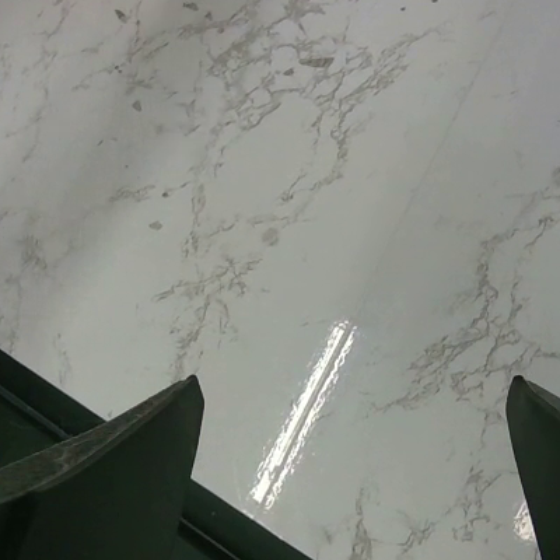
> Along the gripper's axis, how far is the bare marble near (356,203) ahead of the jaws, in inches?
8.5 inches
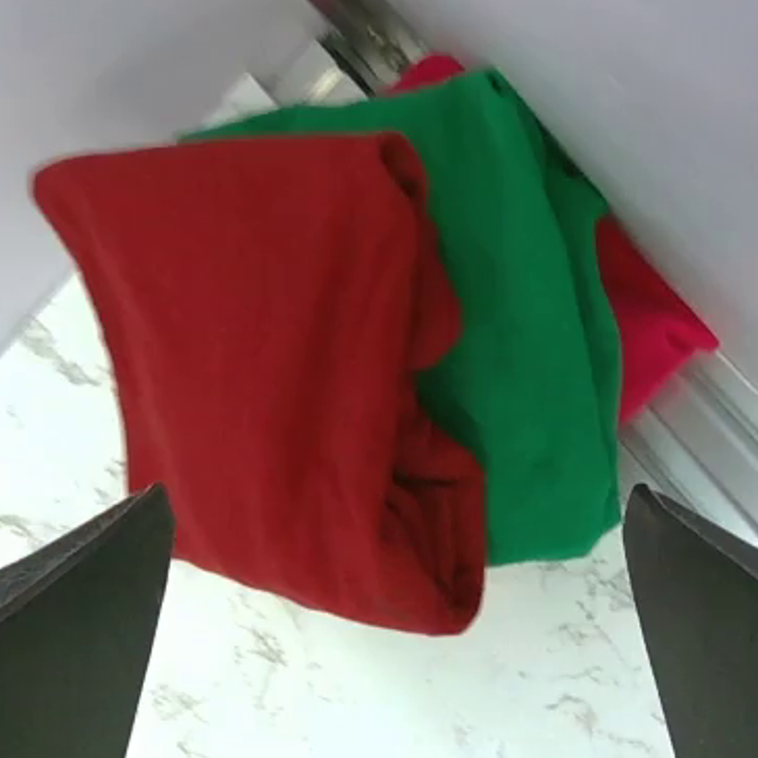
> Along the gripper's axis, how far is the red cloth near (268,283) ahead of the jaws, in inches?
5.6 inches
